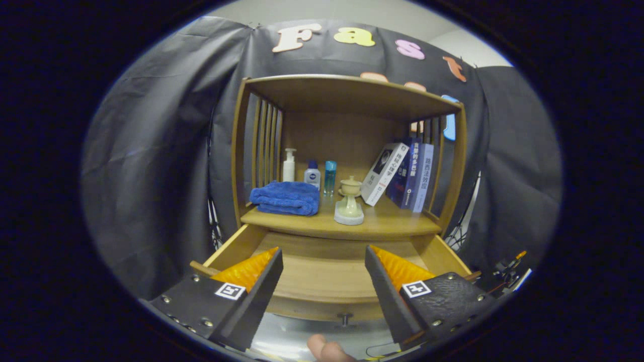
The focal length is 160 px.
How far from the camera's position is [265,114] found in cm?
44.2

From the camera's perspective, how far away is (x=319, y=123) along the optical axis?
63.6cm

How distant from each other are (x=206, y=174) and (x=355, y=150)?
722 millimetres

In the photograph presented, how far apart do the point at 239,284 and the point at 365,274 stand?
0.367 meters

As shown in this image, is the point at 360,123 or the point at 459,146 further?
the point at 360,123

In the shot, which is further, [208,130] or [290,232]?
[208,130]

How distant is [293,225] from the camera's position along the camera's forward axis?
367mm

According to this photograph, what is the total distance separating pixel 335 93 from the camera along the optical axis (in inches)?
14.74

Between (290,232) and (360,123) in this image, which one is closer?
(290,232)

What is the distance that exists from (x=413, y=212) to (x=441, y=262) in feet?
0.731

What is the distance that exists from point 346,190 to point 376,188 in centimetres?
11.5

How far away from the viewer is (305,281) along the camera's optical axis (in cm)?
31.9

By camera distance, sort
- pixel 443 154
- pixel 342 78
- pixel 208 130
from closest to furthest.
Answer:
pixel 342 78
pixel 208 130
pixel 443 154

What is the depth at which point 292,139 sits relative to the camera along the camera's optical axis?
25.71 inches

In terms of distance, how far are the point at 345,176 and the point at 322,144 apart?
0.180 m

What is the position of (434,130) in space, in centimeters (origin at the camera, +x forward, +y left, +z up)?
(42.0, -35.8, 21.4)

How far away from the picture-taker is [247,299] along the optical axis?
0.060m

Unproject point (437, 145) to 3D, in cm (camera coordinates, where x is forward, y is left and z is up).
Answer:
(40.6, -34.5, 14.9)

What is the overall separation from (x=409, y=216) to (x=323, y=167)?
401 mm

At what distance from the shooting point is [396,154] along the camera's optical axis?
48.8 centimetres

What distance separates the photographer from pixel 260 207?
16.34 inches

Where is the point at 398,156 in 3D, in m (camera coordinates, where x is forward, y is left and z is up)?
(0.488, -0.238, 0.117)

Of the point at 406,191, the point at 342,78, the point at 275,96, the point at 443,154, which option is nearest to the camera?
the point at 342,78
